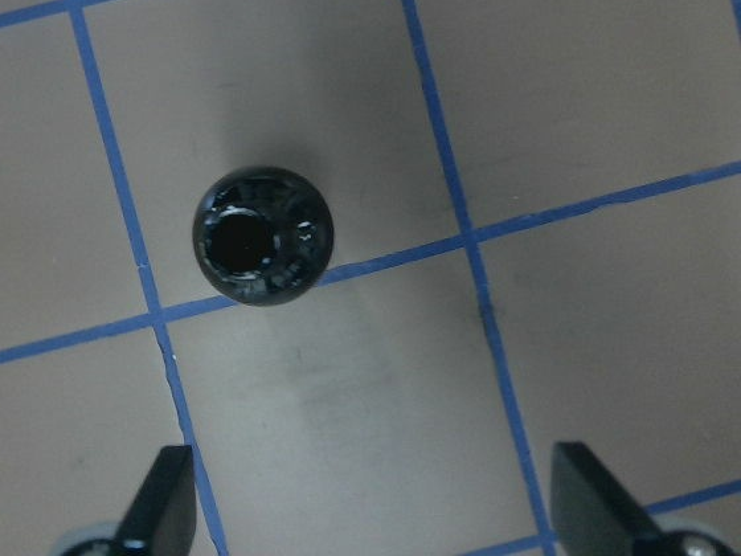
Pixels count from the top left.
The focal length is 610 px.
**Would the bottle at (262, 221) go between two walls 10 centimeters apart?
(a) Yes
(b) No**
a

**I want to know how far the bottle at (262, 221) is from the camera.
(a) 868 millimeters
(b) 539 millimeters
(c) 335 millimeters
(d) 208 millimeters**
c

